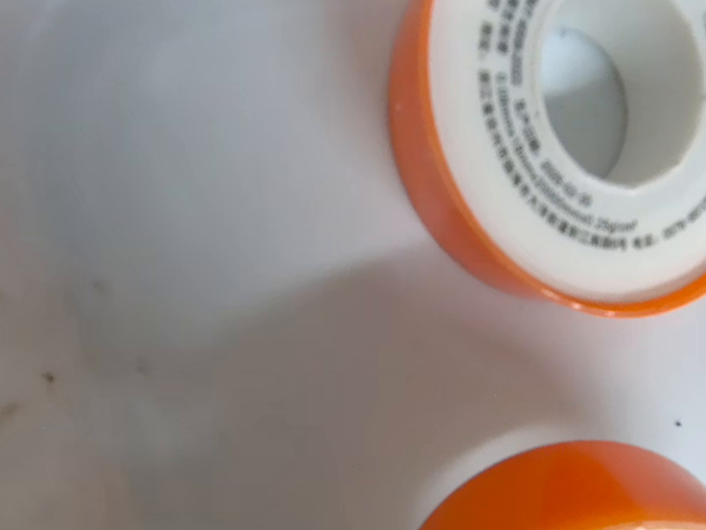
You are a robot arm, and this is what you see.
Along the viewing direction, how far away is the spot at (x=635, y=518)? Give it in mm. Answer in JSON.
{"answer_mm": 64}
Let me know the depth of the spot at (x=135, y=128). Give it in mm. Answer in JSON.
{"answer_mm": 104}
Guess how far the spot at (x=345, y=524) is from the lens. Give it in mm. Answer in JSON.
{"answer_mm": 111}
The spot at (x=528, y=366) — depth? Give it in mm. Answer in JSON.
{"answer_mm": 114}
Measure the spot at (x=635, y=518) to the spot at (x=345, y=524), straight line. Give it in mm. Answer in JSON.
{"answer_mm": 61}
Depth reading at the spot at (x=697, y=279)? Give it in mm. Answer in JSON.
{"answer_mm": 94}
